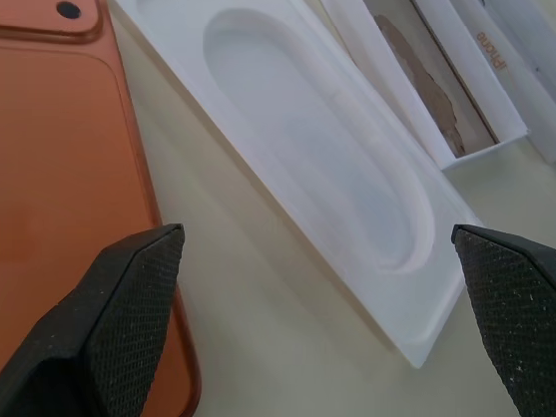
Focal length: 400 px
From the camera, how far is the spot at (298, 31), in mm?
Approximately 201 mm.
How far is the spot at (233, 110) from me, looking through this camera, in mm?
Somewhere near 160 mm.
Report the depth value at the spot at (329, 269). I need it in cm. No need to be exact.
15 cm or so.
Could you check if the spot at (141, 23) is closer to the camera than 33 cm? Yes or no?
yes
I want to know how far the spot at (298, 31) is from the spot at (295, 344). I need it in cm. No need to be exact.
My estimate is 15 cm.
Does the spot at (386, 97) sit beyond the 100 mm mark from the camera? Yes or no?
yes
